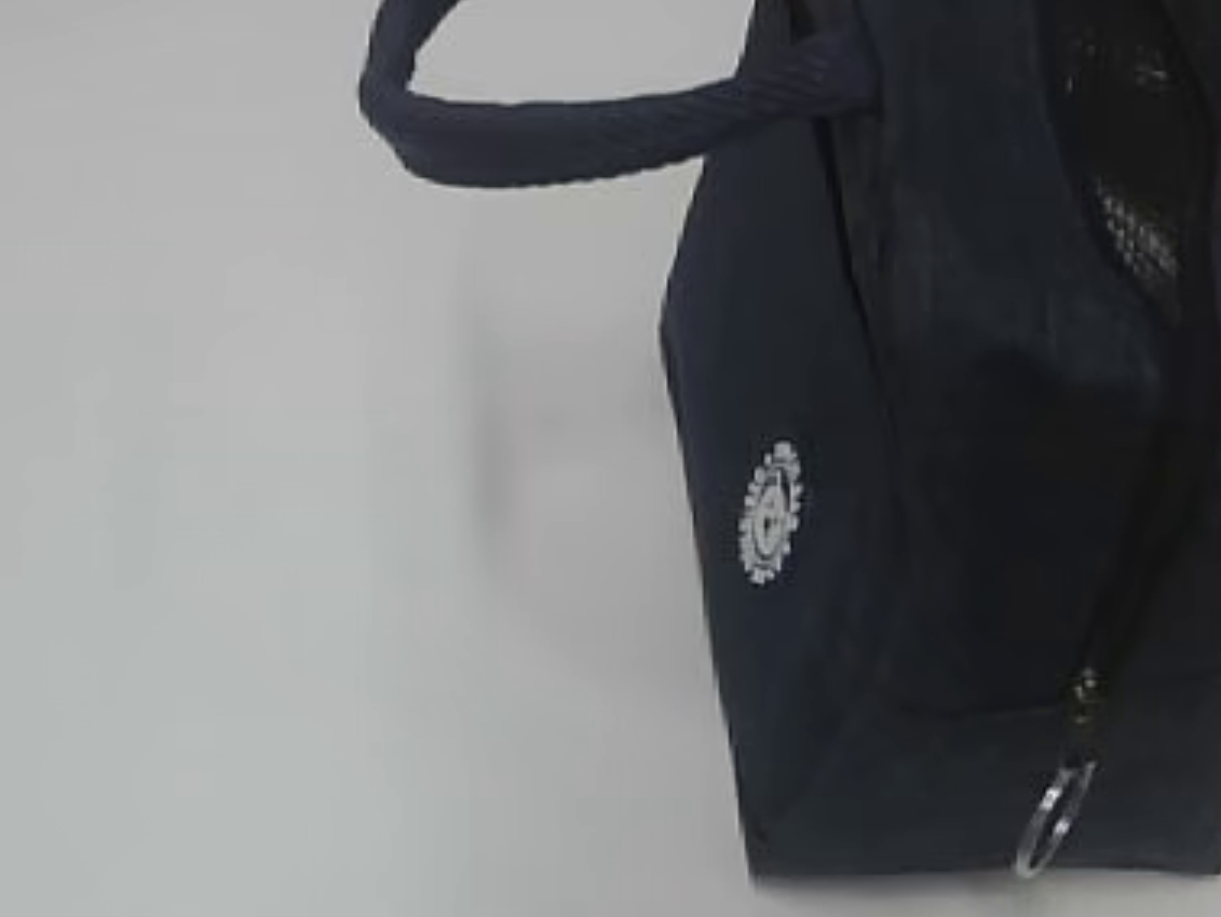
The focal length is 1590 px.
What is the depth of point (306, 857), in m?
0.416
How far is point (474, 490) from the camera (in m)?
0.493
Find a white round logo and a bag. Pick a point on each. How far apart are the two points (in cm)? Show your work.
White round logo: pixel (772, 510), depth ≈ 39.1 cm
Bag: pixel (1067, 322), depth ≈ 28.4 cm
Offset across the image ≈ 4.5 cm
Depth offset = 39.1 - 28.4 = 10.7 cm
Distance = sqrt(offset across the image^2 + depth offset^2) = sqrt(4.5^2 + 10.7^2) = 11.6 cm
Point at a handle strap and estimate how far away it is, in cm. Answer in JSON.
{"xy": [448, 144], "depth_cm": 33.3}
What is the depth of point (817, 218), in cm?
34.3
